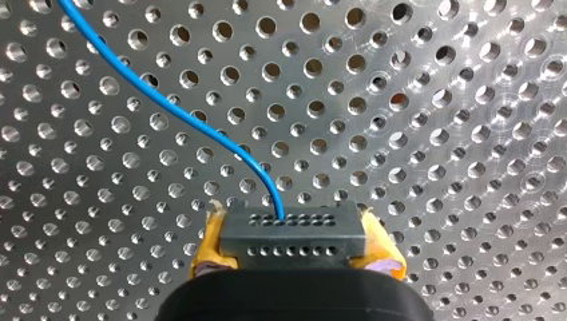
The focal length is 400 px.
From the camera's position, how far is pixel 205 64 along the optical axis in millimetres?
192

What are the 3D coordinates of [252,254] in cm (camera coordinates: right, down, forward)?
(-0.9, 2.3, 11.3)

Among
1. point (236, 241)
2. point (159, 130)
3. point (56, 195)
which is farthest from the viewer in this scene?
point (56, 195)

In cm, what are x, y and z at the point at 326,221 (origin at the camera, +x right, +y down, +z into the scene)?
(1.2, 1.4, 11.6)

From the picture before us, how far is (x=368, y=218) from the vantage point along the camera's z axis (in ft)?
0.41

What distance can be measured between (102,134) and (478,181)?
199 mm

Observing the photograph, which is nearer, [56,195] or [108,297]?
[56,195]

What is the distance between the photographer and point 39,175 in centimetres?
22.3

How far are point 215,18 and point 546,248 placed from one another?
0.22 metres

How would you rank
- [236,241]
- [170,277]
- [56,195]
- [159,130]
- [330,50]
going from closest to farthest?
[236,241] < [330,50] < [159,130] < [56,195] < [170,277]

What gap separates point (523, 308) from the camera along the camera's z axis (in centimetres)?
25.3

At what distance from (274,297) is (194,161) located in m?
0.15

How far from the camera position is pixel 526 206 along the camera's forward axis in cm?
22.0

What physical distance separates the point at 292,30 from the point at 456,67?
0.08 meters

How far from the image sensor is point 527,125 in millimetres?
200

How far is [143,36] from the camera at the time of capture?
0.631 ft

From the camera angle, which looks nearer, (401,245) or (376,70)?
(376,70)

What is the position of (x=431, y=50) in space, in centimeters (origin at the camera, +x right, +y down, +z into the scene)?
(6.7, -5.6, 18.5)

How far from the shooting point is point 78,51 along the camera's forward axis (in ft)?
0.63

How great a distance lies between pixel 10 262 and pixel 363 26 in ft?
0.82

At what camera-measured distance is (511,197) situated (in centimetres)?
21.8

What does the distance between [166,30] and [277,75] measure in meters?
0.06

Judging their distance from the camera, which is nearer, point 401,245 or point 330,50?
point 330,50
